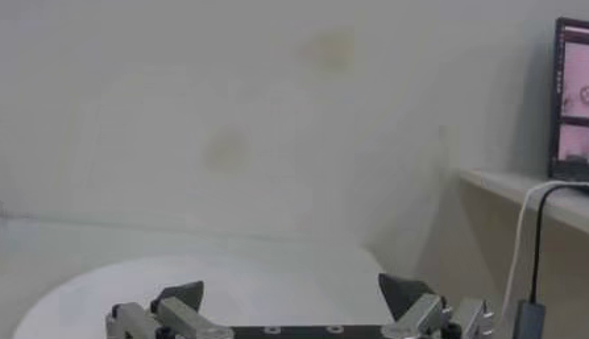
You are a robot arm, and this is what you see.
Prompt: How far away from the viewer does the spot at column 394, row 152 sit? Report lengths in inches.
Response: 29.4 inches

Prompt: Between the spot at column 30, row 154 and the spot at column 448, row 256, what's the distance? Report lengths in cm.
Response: 72.7 centimeters

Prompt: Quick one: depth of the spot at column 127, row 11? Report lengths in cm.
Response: 65.5 centimeters

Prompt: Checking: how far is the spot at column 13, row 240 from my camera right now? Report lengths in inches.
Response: 23.5 inches

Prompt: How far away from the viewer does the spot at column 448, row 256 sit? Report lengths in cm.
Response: 79.5 centimeters

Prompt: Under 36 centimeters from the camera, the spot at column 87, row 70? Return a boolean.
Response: false

